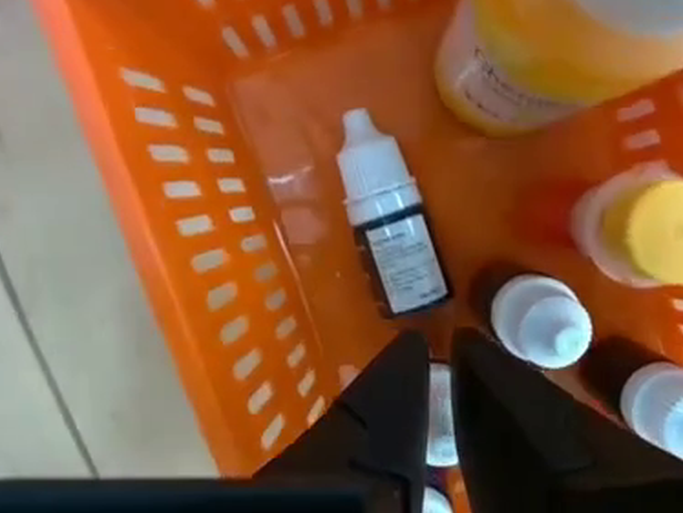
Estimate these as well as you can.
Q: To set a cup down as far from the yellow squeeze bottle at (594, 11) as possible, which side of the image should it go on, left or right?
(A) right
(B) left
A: (B) left
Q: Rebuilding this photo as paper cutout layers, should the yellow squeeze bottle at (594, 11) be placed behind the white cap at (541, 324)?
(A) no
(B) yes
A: (A) no
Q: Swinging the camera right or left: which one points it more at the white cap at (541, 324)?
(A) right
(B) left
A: (A) right
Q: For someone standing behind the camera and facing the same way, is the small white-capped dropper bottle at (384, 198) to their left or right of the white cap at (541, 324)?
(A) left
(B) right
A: (A) left
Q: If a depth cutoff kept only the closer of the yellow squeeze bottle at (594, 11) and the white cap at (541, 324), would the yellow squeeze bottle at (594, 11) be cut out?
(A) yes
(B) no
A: (B) no
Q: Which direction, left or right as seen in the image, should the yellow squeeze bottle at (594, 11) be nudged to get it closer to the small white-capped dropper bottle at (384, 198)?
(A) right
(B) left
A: (B) left
